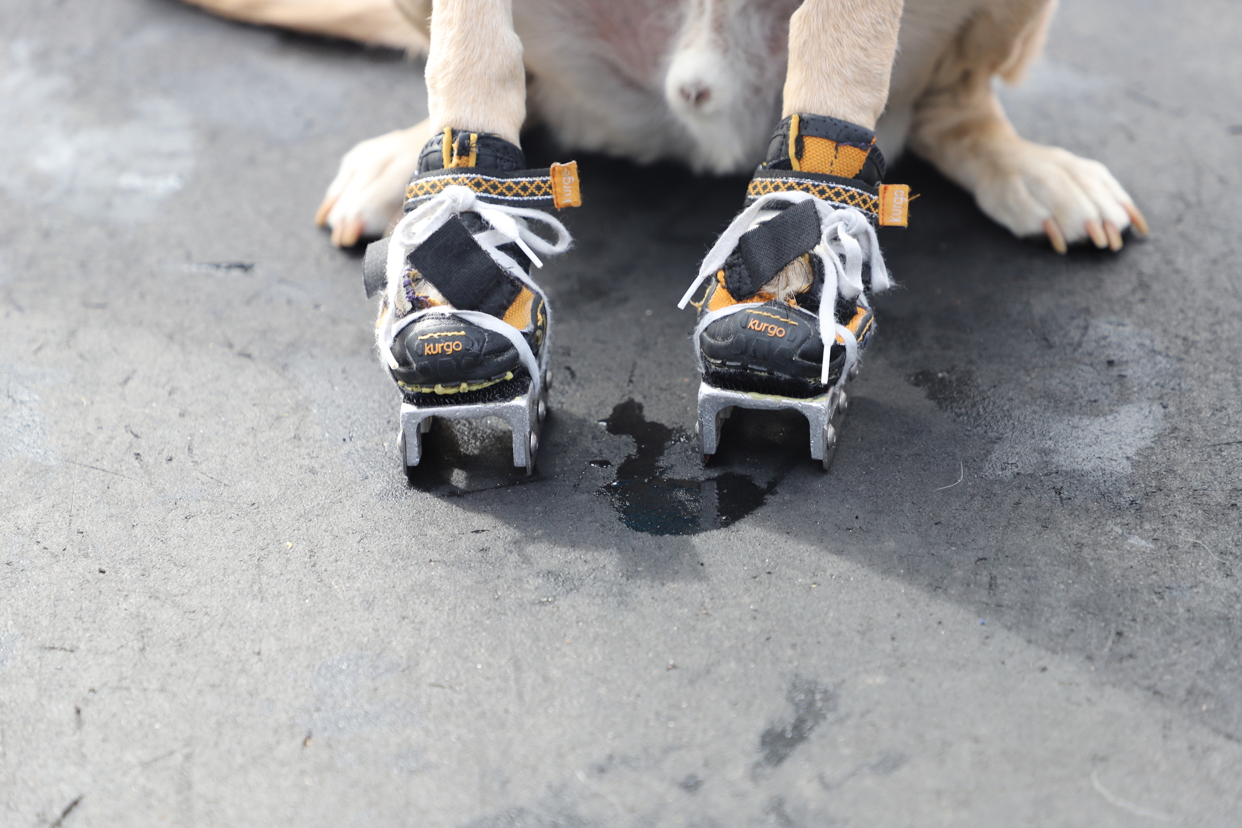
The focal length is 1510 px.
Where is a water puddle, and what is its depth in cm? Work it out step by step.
Location: (672, 493)
Edges: (604, 421), (744, 516)
Span in the image = sqrt((744 - 604)**2 + (516 - 421)**2) = 169 px
Physical span ~ 7.7 cm
Depth = focal length * physical span / span in the image = 1510 * 7.7 / 169 = 68.8 cm
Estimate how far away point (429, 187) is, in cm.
68.9
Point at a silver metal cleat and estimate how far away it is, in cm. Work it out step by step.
Location: (508, 411)
Edges: (398, 436), (547, 413)
Span in the image = sqrt((547 - 398)**2 + (436 - 413)**2) = 151 px
Physical span ~ 6.8 cm
Depth = focal length * physical span / span in the image = 1510 * 6.8 / 151 = 68.0 cm
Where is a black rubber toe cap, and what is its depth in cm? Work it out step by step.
Location: (451, 353)
Edges: (393, 352), (517, 354)
Span in the image = sqrt((517 - 393)**2 + (354 - 352)**2) = 124 px
Physical span ~ 5.4 cm
Depth = focal length * physical span / span in the image = 1510 * 5.4 / 124 = 65.8 cm
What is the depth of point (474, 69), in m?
0.708
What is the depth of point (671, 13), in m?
0.792
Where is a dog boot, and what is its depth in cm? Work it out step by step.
Location: (796, 278)
Edges: (707, 457), (843, 122)
Span in the image = sqrt((843 - 707)**2 + (457 - 122)**2) = 362 px
Physical span ~ 16.2 cm
Depth = focal length * physical span / span in the image = 1510 * 16.2 / 362 = 67.6 cm
